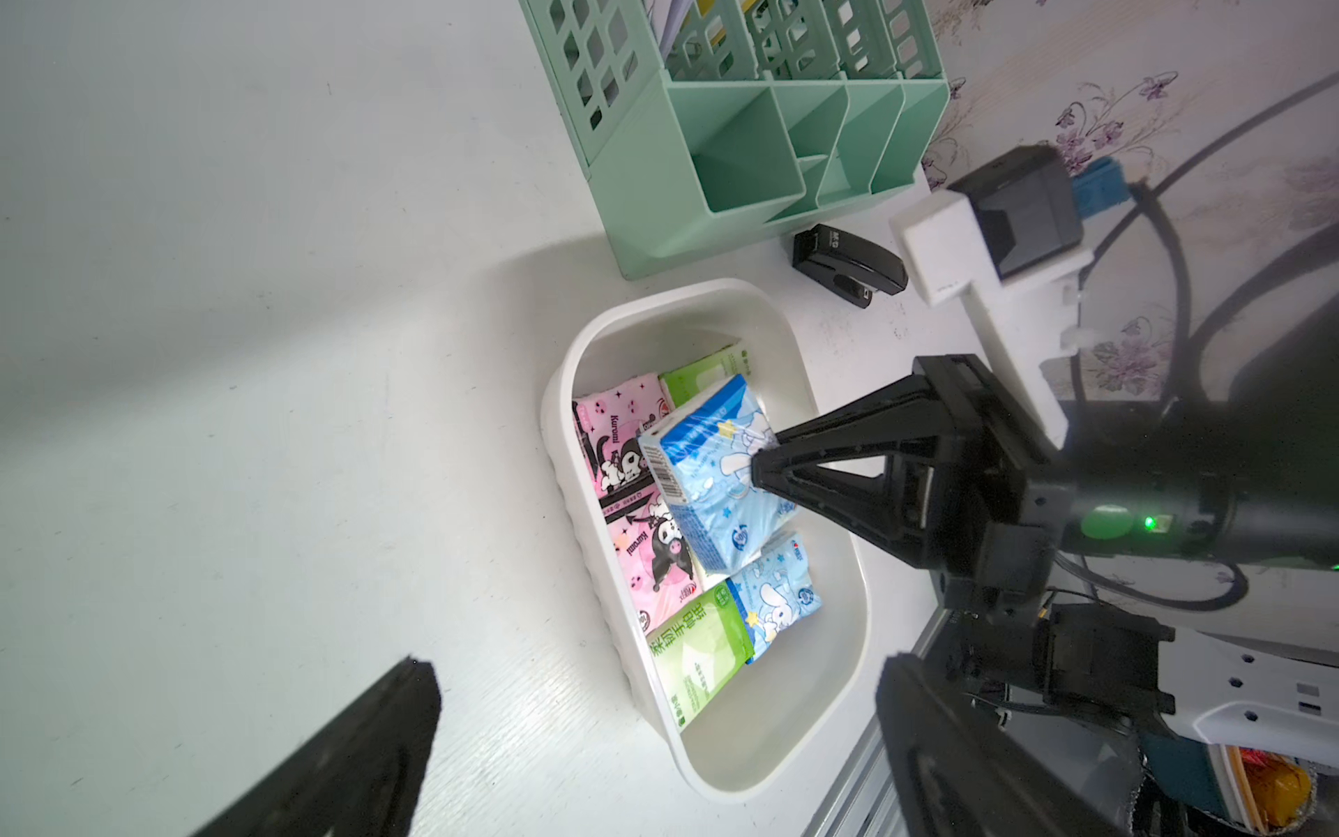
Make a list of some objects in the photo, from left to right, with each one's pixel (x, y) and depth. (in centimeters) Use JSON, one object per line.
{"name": "pink tissue pack", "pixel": [656, 563], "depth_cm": 26.1}
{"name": "green tissue pack", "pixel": [685, 383], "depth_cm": 28.1}
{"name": "green tissue pack", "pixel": [695, 653], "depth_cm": 26.8}
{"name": "green desk organizer", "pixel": [762, 119], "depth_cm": 28.3}
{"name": "black stapler", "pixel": [853, 267], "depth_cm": 39.5}
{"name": "white power strip", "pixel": [1029, 319], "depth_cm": 15.5}

